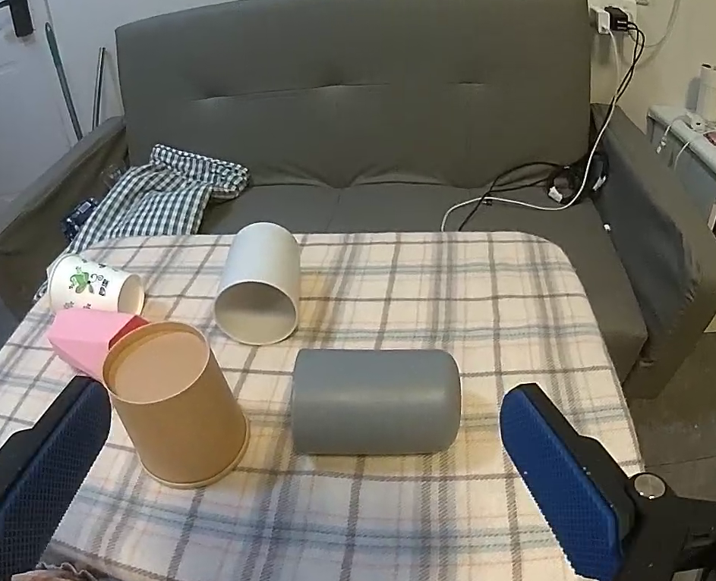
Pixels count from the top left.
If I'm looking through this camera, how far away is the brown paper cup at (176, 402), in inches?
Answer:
9.7 in.
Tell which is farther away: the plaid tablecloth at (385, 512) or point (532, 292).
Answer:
Point (532, 292).
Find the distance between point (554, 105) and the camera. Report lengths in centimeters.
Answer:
89.9 cm.
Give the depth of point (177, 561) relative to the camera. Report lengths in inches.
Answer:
9.5 in.
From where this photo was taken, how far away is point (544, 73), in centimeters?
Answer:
87.1 cm.
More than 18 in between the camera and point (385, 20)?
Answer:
Yes.
